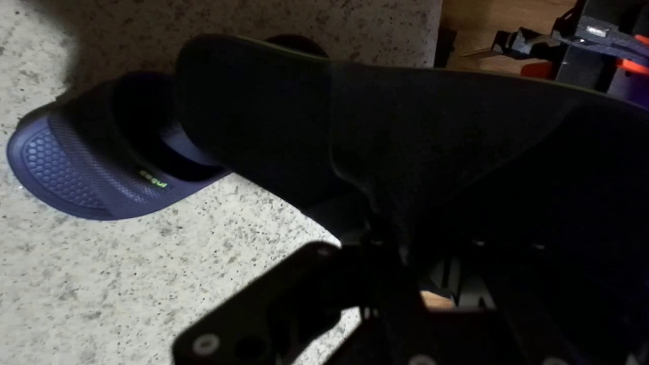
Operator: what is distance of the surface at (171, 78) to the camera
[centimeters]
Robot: 29.9 centimeters
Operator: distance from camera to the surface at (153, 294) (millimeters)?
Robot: 372 millimeters
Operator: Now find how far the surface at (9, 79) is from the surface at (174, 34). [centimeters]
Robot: 15.2 centimeters
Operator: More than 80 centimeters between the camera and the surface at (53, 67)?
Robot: no
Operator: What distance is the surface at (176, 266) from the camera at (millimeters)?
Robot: 367 millimeters
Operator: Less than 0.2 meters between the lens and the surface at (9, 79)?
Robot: no
